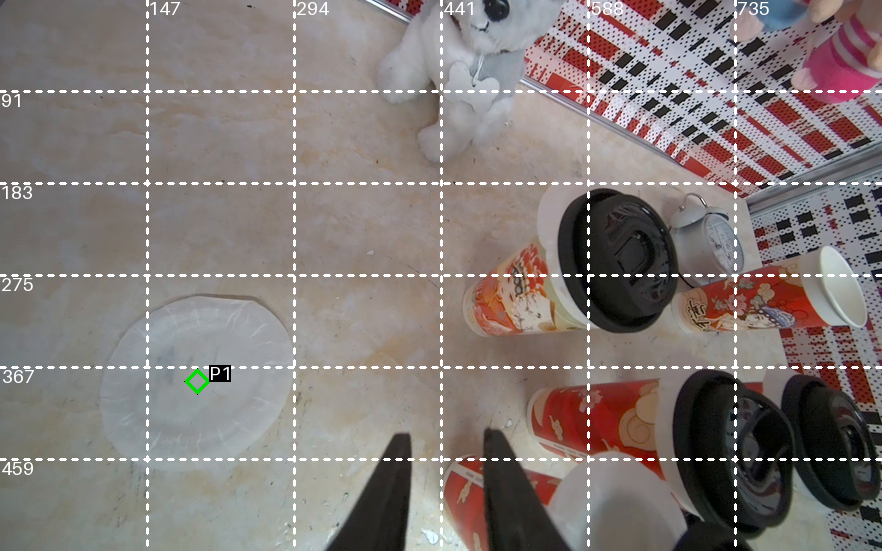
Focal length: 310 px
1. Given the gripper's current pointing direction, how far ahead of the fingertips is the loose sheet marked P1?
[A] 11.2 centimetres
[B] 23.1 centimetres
[A]
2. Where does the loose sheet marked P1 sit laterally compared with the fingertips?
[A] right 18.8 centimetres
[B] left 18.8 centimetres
[B]
